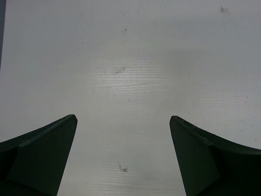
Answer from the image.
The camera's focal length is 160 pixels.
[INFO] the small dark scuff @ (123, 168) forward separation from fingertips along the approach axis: 0.8cm
